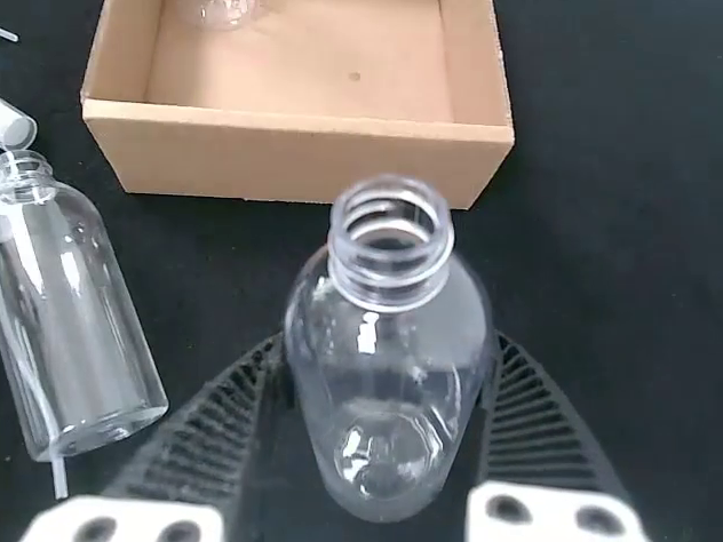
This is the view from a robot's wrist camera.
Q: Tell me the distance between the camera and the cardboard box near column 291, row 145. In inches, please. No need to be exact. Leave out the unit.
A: 7
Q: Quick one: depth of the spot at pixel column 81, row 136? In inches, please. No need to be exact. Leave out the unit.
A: 9
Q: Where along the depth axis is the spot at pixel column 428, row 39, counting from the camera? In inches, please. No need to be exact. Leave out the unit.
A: 11
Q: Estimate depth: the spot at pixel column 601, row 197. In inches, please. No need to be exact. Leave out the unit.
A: 10
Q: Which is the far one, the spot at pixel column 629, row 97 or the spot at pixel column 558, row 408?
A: spot at pixel column 629, row 97
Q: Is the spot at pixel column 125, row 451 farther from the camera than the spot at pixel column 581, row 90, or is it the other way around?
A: spot at pixel column 581, row 90
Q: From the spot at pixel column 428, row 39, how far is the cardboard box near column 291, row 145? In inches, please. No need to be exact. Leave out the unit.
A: 6
